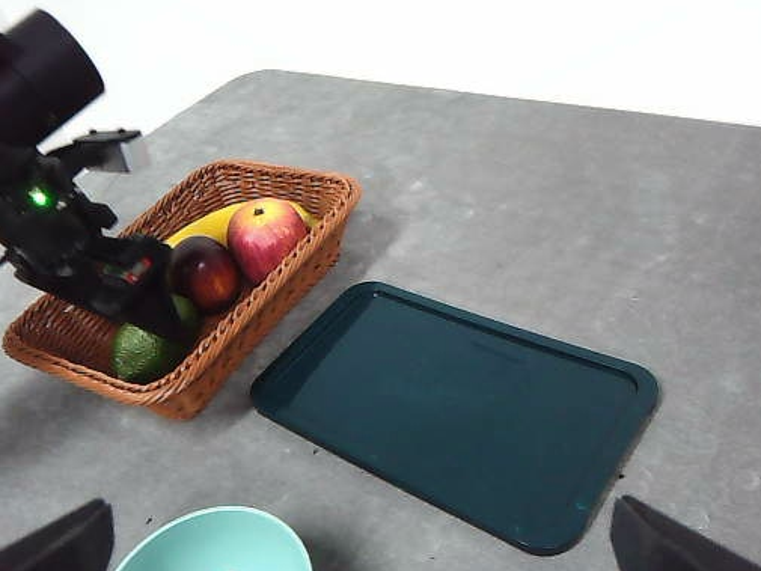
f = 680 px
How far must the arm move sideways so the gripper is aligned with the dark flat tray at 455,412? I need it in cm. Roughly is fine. 7cm right.
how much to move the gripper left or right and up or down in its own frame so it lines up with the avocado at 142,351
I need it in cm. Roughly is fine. 17cm left / 12cm down.
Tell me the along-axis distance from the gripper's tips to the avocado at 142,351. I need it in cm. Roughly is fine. 39cm.
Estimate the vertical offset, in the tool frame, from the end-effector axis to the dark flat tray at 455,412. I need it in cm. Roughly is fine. 14cm down.
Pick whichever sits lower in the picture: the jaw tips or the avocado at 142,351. The jaw tips.
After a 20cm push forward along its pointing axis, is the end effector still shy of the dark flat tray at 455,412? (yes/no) Yes.
